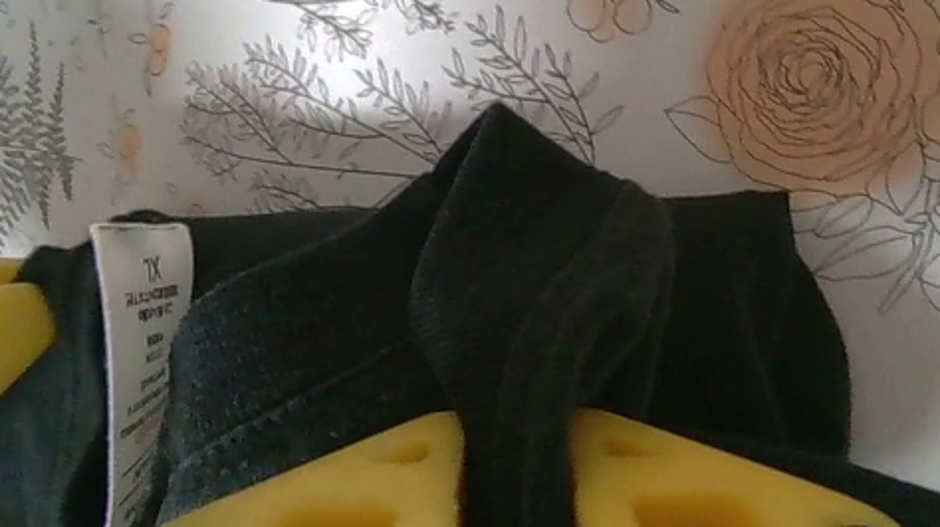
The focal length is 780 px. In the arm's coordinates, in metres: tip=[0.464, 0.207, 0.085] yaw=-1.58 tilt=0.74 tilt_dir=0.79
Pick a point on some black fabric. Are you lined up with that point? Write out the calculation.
Black fabric: at (524, 290)
Going straight down, the gripper lands at: (704, 345)
Gap right in the picture ≈ 0.004 m
Gap up in the picture ≈ 0.020 m
Picture right, in the arm's axes = (cos(yaw), sin(yaw)) = (cos(-1.58), sin(-1.58)) = (-0.009, -1.000)
Picture up, in the arm's axes = (-sin(yaw), cos(yaw)) = (1.000, -0.009)
Move = gap right · picture right + gap up · picture up = 0.004 · (-0.009, -1.000) + 0.020 · (1.000, -0.009) = (0.020, -0.004) m
Goal = tip + move = (0.464, 0.207) + (0.020, -0.004) = (0.484, 0.203) m
Distance to move = √(0.020² + (-0.004)²) = 0.02040 m
Lined up (within 0.02 m)? 0.02040 ≥ 0.02, so no
